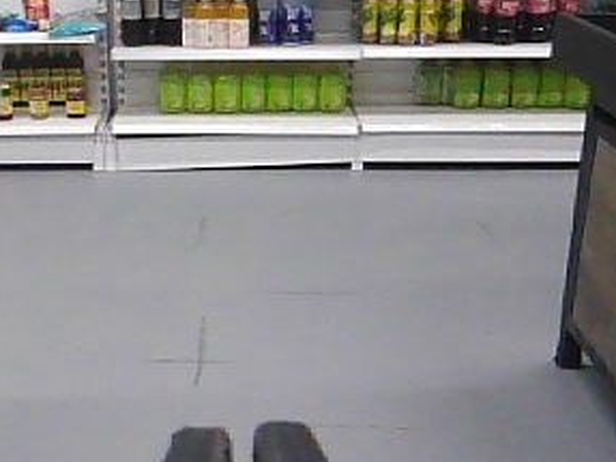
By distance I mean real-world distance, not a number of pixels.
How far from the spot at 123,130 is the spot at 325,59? 0.78 m
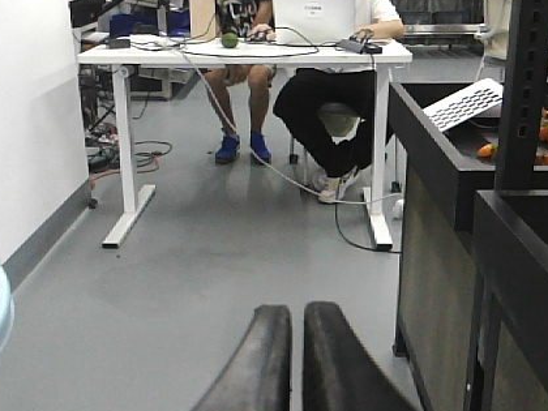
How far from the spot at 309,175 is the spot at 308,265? 0.89 m
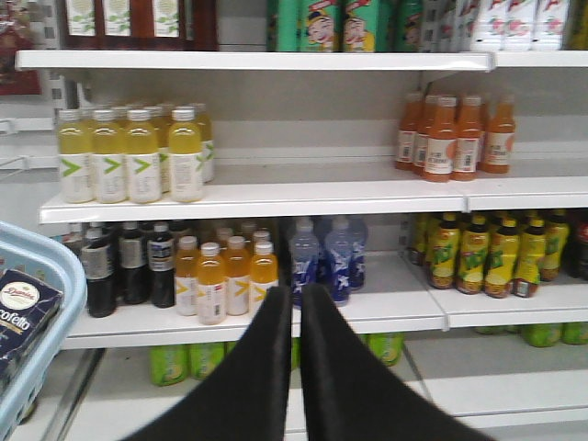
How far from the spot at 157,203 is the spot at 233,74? 0.40 m
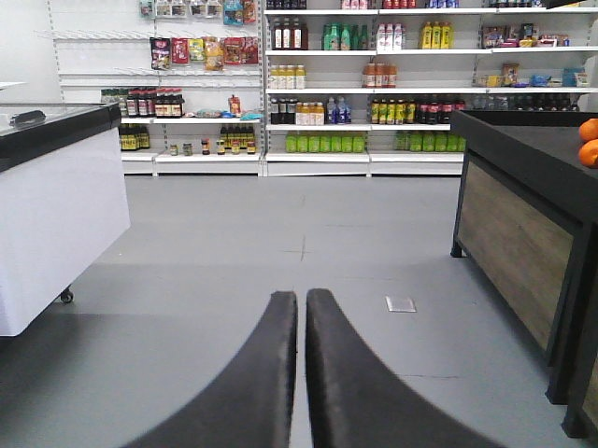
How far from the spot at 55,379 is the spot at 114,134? 0.89 m
